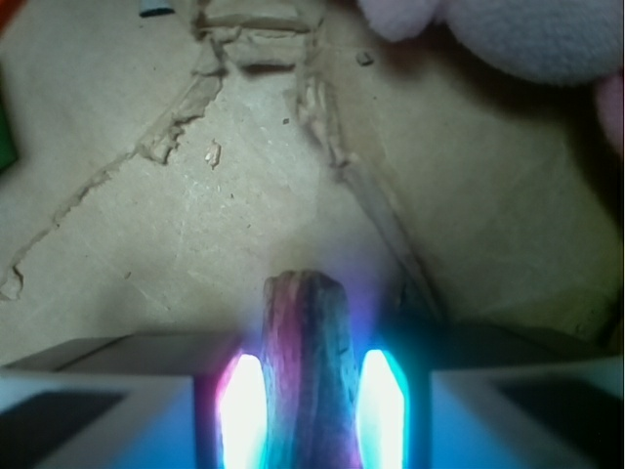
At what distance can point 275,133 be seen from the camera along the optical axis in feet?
0.207

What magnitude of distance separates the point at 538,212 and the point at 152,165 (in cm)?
7.7

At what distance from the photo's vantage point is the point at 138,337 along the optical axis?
0.205 ft

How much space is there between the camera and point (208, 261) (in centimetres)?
6.5

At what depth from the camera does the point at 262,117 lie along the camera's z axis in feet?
0.207

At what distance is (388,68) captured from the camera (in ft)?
0.198

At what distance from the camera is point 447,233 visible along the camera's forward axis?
0.061m

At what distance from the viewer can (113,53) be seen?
2.57 inches

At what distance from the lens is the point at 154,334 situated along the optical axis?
6.6cm

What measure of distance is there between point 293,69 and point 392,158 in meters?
0.026

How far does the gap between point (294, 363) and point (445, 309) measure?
0.103 feet

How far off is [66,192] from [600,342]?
0.381 feet

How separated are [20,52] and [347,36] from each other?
7.6 centimetres

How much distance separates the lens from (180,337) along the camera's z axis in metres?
0.063

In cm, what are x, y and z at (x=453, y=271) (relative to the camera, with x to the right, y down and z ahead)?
(3.0, 0.6, 6.1)

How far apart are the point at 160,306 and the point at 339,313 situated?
0.037m

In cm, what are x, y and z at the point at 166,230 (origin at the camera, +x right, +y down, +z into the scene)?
(-2.7, -0.2, 6.6)

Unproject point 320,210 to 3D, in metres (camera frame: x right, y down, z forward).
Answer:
(0.005, -0.006, 0.063)
